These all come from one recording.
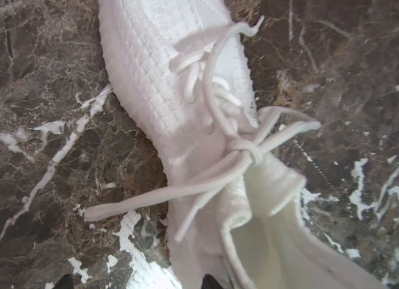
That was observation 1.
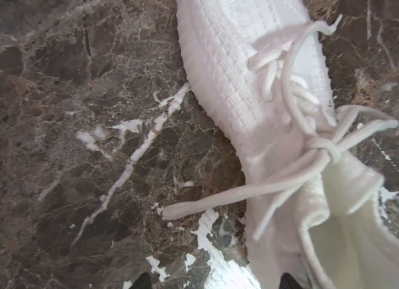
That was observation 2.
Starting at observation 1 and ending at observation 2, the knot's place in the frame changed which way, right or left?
right

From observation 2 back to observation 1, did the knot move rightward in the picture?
no

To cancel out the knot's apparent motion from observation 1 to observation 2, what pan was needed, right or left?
right

